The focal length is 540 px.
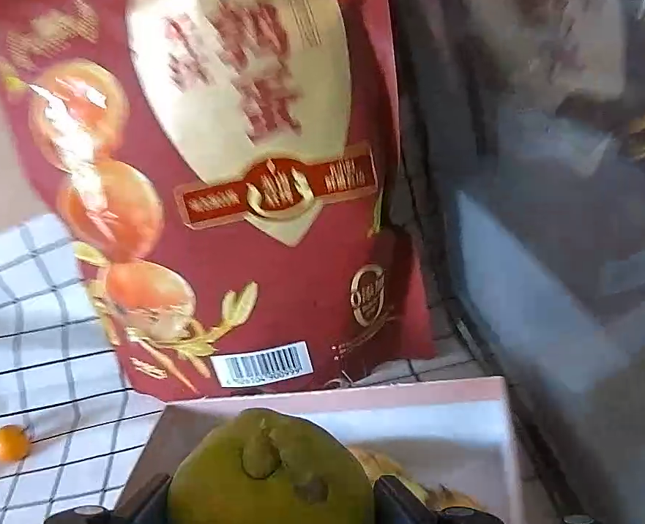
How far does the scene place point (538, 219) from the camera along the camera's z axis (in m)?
0.230

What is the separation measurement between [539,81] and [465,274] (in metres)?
0.187

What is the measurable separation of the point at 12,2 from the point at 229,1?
0.156 metres

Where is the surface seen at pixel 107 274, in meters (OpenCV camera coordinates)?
(-0.150, 0.006, 0.361)

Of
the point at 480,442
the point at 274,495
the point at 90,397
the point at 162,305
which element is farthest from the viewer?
the point at 90,397

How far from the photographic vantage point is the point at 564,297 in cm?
21.7

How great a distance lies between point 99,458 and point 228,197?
0.223 m

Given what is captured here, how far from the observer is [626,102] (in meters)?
0.148

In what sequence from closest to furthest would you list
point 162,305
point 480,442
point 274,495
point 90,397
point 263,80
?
point 274,495, point 480,442, point 263,80, point 162,305, point 90,397

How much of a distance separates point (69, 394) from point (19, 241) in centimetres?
14.4

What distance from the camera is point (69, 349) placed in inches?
17.15

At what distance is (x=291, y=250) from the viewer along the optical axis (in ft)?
1.078

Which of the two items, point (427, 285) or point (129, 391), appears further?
point (129, 391)

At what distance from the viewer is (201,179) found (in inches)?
12.43

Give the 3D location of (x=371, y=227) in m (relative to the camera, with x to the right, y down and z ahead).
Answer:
(0.029, -0.021, 0.325)

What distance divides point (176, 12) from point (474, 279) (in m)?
0.246

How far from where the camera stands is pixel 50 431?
40.9 cm

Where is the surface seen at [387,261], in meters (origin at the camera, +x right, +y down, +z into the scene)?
(0.041, -0.001, 0.342)

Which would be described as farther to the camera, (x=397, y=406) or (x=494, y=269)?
(x=494, y=269)

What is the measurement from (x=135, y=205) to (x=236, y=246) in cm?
7.0

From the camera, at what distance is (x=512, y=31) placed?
0.665 ft

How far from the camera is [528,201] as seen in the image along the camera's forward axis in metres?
0.237

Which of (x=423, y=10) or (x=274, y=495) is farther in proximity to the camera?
(x=423, y=10)
